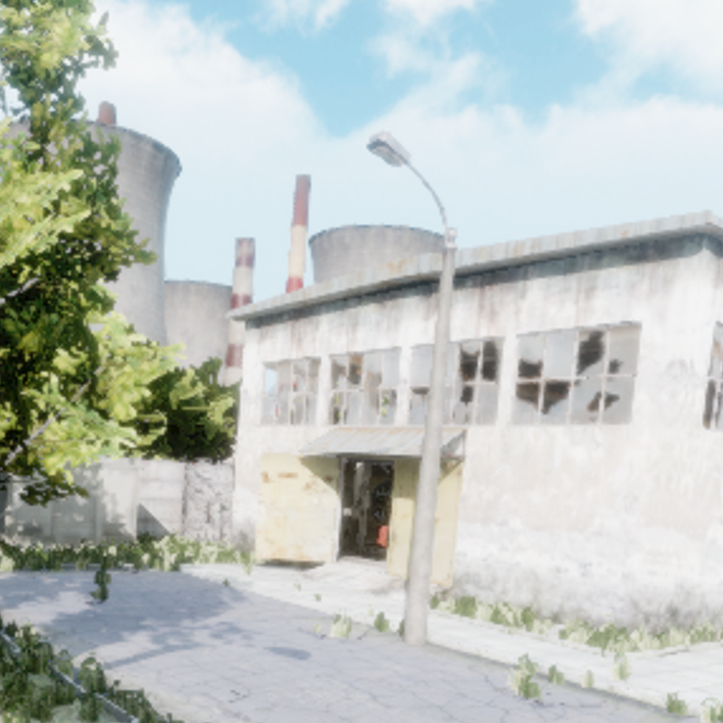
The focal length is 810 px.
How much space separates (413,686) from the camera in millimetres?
13658

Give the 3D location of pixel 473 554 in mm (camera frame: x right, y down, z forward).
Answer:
(3328, 5939, 24497)

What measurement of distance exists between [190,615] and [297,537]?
10697mm

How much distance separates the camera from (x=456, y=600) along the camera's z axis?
22385 mm

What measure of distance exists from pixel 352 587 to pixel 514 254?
36.0 feet

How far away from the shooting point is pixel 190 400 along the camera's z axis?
40056 millimetres

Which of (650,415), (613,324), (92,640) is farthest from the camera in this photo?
(613,324)

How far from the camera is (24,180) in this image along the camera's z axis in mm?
9975

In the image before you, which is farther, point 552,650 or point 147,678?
point 552,650

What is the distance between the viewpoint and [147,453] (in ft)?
123

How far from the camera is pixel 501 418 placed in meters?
24.7

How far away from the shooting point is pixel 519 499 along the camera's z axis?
77.9 feet

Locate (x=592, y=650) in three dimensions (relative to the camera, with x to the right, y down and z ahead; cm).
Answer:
(521, 664, 1835)

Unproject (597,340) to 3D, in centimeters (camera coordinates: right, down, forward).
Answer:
(970, -45, 3716)

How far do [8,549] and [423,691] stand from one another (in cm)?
1725

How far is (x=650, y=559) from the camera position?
816 inches

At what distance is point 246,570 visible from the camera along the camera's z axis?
2664cm

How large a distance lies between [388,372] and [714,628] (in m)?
17.9

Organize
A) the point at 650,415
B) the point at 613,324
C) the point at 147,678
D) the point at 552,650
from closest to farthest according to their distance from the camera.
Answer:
the point at 147,678
the point at 552,650
the point at 650,415
the point at 613,324

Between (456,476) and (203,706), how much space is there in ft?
50.4

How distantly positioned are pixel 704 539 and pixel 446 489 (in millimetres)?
7284

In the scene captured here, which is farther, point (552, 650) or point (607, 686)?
point (552, 650)

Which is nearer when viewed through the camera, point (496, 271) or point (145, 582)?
point (145, 582)
